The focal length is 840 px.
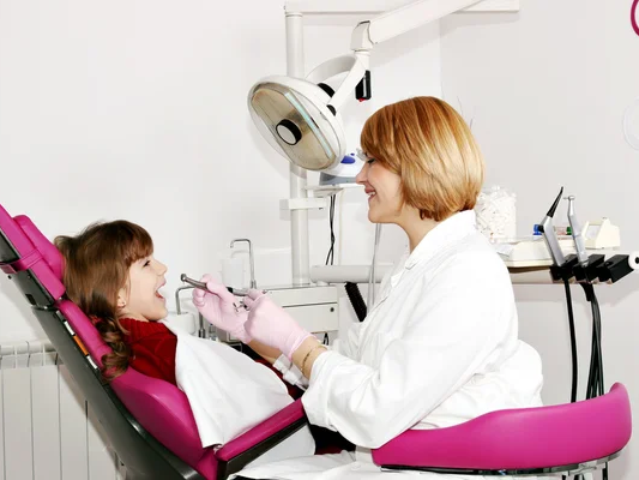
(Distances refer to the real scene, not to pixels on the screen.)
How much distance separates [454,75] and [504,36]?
0.31 metres

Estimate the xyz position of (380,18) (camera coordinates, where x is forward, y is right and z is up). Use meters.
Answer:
(2.27, 0.17, 0.60)

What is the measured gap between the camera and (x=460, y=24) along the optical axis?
129 inches

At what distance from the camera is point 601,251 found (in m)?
2.02

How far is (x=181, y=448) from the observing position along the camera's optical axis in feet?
5.38

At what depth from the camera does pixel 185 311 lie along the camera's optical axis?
287 cm

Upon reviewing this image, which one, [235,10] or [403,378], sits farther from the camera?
[235,10]

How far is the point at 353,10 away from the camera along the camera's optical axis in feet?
8.03

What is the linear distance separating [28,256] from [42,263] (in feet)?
0.13

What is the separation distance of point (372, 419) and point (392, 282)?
13.5 inches

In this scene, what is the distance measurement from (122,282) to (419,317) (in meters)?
0.80

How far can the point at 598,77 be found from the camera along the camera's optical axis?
2.65 metres

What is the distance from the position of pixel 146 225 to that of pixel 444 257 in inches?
60.7

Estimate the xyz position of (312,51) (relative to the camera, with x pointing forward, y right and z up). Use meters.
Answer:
(3.15, -0.03, 0.71)

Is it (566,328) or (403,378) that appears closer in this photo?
(403,378)

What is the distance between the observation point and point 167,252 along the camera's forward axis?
2875 mm

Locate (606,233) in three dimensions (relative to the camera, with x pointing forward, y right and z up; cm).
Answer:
(205, 70, 2)

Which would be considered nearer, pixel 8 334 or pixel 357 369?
pixel 357 369

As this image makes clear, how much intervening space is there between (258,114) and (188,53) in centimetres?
90

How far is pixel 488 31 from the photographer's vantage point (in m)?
3.13

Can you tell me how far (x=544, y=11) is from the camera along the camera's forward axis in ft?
9.40
